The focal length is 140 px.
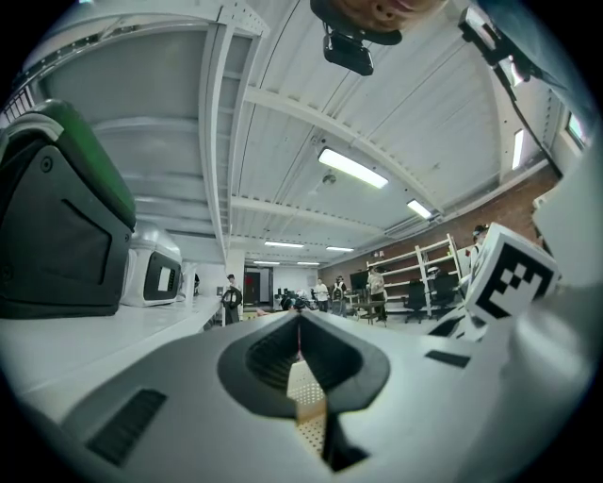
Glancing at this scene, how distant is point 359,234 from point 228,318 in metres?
4.589

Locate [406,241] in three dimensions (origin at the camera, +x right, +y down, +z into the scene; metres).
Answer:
(3.607, -0.051, 4.213)

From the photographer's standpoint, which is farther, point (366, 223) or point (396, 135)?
point (366, 223)

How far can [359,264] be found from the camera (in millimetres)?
5029

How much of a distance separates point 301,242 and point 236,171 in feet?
10.541

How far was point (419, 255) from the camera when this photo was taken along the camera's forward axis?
3.412 metres

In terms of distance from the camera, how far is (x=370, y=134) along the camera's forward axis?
59.31 inches

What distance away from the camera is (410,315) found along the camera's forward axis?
3.018m

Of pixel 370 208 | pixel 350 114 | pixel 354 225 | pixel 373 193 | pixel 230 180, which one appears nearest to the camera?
pixel 230 180

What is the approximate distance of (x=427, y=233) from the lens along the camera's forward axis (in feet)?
11.937

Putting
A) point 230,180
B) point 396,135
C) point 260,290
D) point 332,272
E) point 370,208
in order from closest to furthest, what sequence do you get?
1. point 230,180
2. point 396,135
3. point 370,208
4. point 260,290
5. point 332,272

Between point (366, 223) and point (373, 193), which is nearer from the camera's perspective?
point (373, 193)

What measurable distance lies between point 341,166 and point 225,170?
1.372m

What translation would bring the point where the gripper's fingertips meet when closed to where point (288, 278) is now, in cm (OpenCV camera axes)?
(-44.8, 129.5, 508.1)

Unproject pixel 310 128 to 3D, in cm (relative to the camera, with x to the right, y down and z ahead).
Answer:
(12.0, -139.1, 147.0)

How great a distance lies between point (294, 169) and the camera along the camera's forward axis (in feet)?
6.837

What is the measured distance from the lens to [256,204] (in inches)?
106.39

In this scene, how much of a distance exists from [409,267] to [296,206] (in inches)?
155.12

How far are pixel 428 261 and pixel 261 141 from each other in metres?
5.215

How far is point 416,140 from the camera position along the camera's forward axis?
1.465 m

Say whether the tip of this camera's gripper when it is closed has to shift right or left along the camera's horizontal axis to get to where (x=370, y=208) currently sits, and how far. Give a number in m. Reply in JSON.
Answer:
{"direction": "right", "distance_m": 1.707}

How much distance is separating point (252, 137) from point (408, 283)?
17.284ft

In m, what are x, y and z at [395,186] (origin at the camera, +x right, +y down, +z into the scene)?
(1.907, -1.135, 2.462)

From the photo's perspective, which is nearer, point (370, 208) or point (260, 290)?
point (370, 208)

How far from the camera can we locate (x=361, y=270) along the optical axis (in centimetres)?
492.3

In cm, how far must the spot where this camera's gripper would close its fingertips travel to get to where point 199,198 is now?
58.6

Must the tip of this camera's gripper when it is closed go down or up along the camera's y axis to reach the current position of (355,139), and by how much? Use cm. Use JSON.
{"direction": "up", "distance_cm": 126.1}
